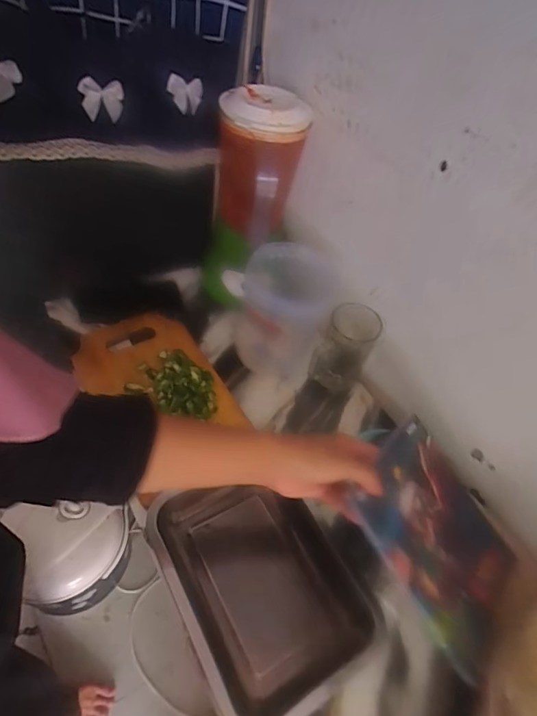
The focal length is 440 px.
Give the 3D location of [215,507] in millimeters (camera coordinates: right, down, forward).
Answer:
(-66, 186, 543)

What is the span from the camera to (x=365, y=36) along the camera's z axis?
0.647 m

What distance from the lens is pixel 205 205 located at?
686 mm

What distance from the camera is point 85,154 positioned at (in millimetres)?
607

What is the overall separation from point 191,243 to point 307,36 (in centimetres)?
34.0

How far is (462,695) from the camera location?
46.1 cm

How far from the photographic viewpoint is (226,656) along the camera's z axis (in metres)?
0.442

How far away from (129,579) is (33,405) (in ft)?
3.472

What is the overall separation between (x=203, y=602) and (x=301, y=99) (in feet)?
1.961

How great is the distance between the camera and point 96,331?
2.219 feet

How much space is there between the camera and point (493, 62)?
438 millimetres

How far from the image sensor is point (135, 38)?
520 mm

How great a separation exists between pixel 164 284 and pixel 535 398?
23.53 inches

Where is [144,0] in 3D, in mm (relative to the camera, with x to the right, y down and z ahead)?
(-137, -395, 484)

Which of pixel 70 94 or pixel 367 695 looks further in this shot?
pixel 70 94

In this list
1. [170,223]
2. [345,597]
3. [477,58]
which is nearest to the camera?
[477,58]

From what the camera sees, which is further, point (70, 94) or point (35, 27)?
point (70, 94)

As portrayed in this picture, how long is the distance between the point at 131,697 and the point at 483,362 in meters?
1.047

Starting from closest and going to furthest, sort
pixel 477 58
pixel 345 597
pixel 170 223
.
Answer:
1. pixel 477 58
2. pixel 345 597
3. pixel 170 223

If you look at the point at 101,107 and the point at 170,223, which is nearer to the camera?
the point at 101,107

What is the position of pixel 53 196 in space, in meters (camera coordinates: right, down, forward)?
(-0.349, -0.261, 0.710)

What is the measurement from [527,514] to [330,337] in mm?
376

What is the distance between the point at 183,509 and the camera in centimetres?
51.1
